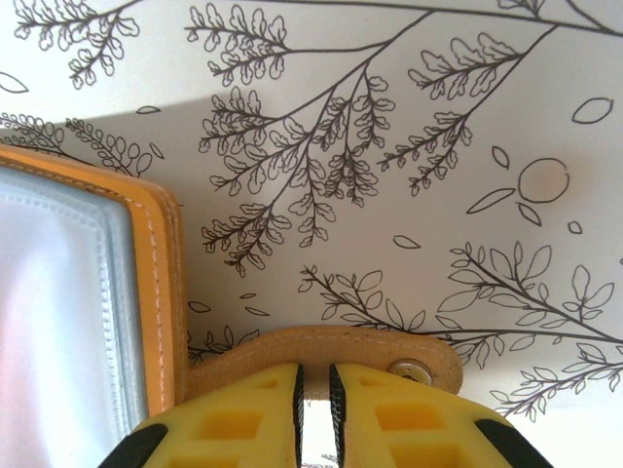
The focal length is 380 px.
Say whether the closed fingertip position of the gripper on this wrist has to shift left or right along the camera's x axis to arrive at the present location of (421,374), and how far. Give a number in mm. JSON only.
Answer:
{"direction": "right", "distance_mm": 23}

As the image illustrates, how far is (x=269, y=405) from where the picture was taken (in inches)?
2.75

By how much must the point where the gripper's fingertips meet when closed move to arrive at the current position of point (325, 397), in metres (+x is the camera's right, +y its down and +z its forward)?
(0.002, 0.005, 0.001)

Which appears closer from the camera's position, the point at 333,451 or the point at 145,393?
the point at 145,393

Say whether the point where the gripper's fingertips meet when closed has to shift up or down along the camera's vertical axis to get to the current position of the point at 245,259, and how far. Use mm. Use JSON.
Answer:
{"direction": "up", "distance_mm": 30}

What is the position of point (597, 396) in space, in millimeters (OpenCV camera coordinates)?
(65, 37, 86)

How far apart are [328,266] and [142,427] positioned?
0.045 metres

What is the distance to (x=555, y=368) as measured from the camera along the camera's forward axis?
8.5cm

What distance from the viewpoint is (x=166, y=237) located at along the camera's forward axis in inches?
2.79

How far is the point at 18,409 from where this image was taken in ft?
0.319

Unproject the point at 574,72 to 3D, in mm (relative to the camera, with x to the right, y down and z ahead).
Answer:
(45, -27, 64)

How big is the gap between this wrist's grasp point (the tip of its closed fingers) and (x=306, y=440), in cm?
2.1

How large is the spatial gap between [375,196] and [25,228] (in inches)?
2.73

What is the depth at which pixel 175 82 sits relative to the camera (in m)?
0.073

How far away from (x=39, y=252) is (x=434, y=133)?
8.1cm

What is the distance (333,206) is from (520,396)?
6.3 centimetres

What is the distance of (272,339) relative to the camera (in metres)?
0.089

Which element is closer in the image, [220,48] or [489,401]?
[220,48]

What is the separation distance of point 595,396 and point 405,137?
2.91 inches

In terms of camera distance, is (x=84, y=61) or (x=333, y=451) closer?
(x=84, y=61)

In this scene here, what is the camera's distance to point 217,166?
0.255 feet

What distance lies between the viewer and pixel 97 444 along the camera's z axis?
91mm

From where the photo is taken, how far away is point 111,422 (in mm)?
86

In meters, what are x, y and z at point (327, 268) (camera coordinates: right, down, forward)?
(0.003, 0.008, 0.083)
